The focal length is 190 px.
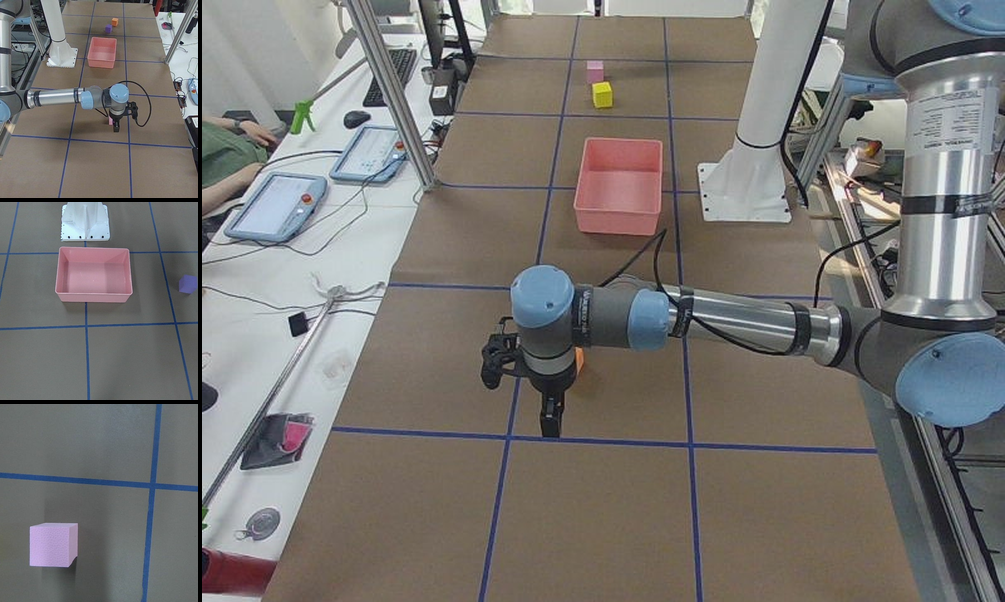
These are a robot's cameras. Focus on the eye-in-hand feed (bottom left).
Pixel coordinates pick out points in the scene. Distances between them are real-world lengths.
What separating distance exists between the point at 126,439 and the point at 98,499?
12.0cm

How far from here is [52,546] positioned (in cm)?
29.0

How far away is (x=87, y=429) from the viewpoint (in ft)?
1.15

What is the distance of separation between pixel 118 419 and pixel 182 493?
177 millimetres

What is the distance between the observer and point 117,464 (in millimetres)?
345

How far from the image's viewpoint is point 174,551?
33.5cm

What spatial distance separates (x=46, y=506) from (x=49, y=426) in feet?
0.49

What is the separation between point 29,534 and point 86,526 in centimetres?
10.9

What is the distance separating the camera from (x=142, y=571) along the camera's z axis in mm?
341

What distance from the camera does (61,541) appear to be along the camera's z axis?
28.8 cm

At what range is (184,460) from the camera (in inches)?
13.09

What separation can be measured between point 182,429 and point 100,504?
199mm

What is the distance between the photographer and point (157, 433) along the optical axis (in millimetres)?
337

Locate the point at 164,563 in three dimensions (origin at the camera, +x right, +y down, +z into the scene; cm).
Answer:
(11.8, 10.8, 33.7)

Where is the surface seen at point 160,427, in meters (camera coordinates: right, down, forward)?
(0.110, -0.135, 0.337)

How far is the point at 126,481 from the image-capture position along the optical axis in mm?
343

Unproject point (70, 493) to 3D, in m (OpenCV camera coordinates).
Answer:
(-0.053, -0.018, 0.354)

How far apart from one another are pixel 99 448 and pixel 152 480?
0.11 meters

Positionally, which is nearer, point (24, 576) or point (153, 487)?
point (153, 487)
